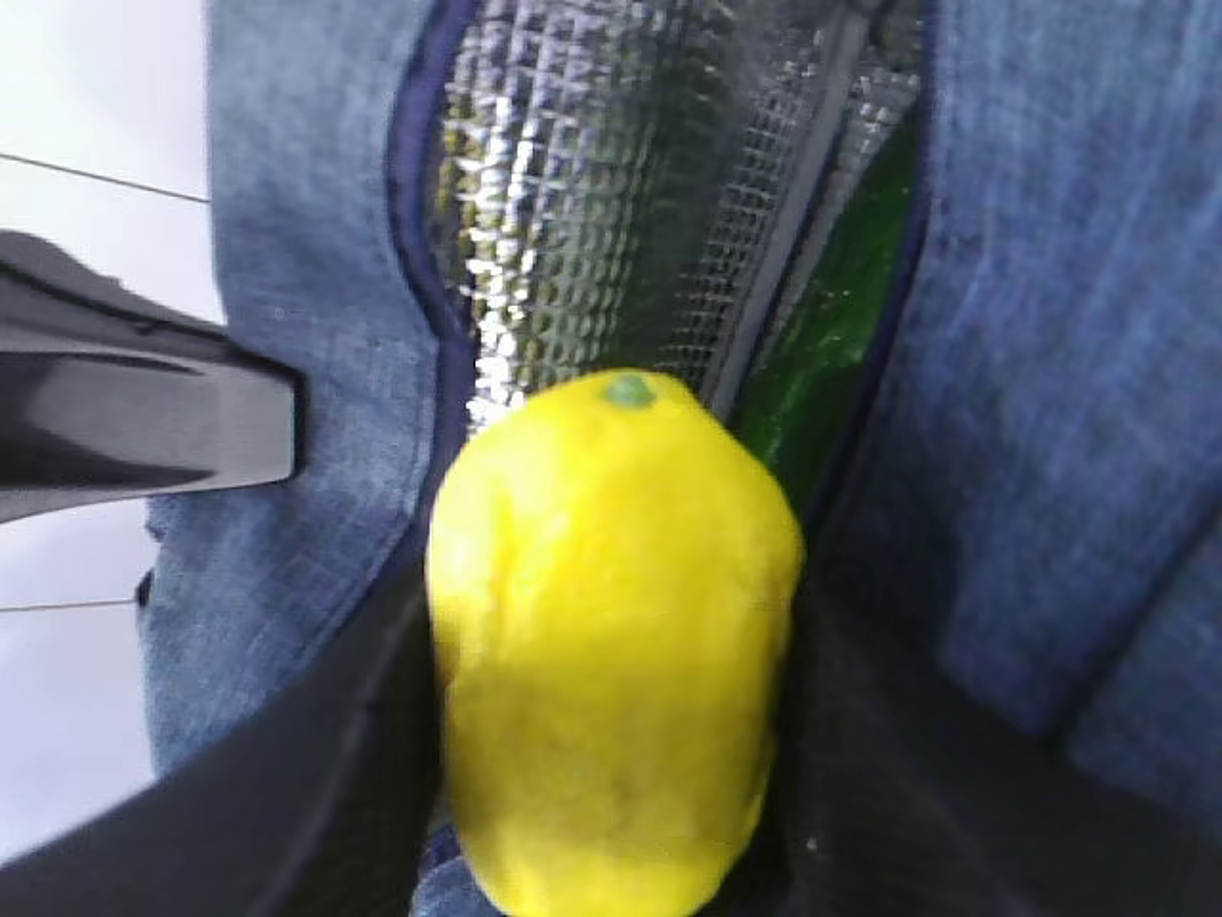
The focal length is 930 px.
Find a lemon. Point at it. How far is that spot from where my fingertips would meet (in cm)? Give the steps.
Where the fingertips would meet: at (606, 621), depth ≈ 12.1 cm
Lemon: at (617, 549), depth ≈ 8.9 cm
Forward = object depth - fingertip depth = 8.9 - 12.1 = -3.2 cm
Right of the fingertips ≈ 0.1 cm
Down from the fingertips ≈ -1.4 cm
Straight-line distance = √(forward² + right² + down²) = √((-3.2)² + 0.1² + (-1.4)²) = 3.5 cm
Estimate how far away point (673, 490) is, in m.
0.092
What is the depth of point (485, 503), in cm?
9.2
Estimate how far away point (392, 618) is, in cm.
9.8
